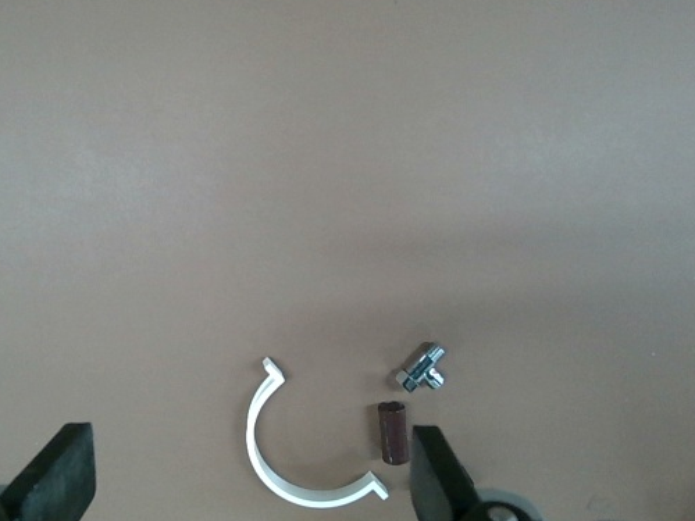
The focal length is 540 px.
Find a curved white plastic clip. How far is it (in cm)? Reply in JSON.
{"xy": [296, 495], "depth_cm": 58.2}
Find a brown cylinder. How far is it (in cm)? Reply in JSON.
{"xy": [391, 411], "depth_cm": 57.3}
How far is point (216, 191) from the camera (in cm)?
57.1
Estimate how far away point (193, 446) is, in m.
0.590
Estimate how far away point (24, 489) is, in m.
0.116
